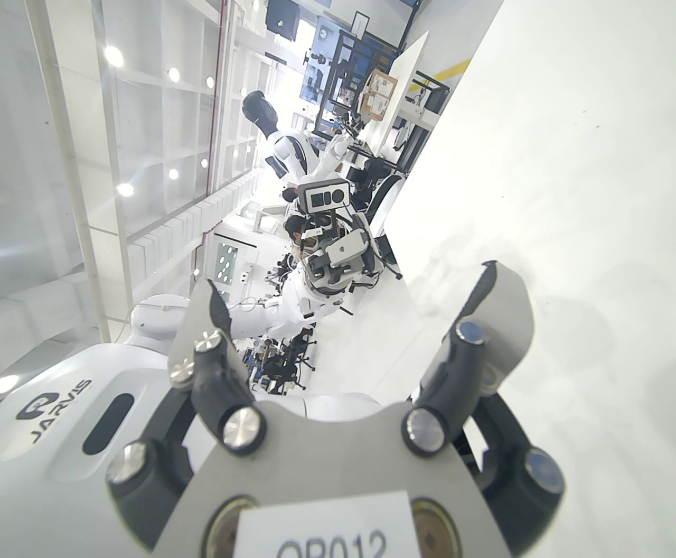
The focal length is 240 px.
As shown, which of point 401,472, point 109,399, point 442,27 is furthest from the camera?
point 442,27

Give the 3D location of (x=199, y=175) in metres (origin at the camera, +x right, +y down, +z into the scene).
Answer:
(-2.987, -1.677, 4.549)

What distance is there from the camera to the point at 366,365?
2.153m

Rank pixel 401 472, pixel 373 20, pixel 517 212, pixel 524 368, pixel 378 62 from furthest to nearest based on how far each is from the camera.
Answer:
pixel 373 20 > pixel 378 62 > pixel 517 212 > pixel 524 368 > pixel 401 472

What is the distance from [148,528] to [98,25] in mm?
3744

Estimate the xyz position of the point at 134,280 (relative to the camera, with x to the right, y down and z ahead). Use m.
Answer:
(-3.385, 0.292, 3.636)

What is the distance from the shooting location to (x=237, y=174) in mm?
5000

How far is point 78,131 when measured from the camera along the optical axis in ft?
7.954

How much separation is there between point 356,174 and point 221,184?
3.754 metres

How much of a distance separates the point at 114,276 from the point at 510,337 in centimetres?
474.0

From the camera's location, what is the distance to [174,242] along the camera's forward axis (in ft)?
13.313

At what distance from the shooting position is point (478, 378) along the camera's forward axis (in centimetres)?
7.1

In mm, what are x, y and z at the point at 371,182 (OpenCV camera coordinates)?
(167, -780, 2306)

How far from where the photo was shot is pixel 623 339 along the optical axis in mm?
149

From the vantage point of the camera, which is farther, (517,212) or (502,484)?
(517,212)

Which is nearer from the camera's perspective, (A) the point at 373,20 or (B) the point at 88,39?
(B) the point at 88,39

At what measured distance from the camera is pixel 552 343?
0.614 ft

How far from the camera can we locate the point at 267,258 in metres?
4.649

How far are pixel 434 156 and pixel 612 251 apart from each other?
36.1 centimetres

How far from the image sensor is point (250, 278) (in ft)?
15.534

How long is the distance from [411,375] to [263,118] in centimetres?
176.4

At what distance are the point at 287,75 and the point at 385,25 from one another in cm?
184.4

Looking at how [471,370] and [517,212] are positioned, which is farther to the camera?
[517,212]
